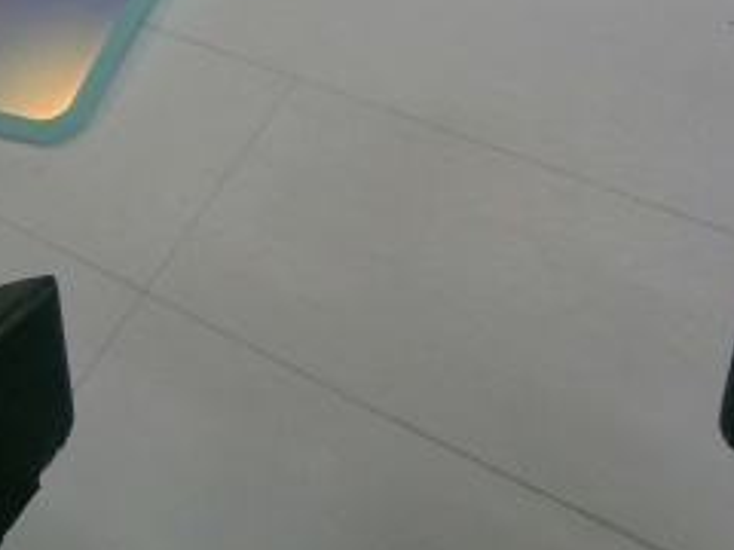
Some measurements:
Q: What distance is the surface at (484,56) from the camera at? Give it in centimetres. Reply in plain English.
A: Seen from the camera, the surface at (484,56) lies at a depth of 23.2 centimetres.
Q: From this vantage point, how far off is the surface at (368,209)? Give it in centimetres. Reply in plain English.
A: Measured from the camera, the surface at (368,209) is 20.7 centimetres away.
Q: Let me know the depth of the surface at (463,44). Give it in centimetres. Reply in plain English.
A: The surface at (463,44) has a depth from the camera of 23.6 centimetres.
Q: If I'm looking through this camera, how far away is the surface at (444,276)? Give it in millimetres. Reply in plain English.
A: The camera is separated from the surface at (444,276) by 197 millimetres.
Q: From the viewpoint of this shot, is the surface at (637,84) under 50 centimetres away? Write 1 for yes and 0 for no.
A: 1
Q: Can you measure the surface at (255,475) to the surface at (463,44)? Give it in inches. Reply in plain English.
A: The Euclidean distance from the surface at (255,475) to the surface at (463,44) measures 6.3 inches.
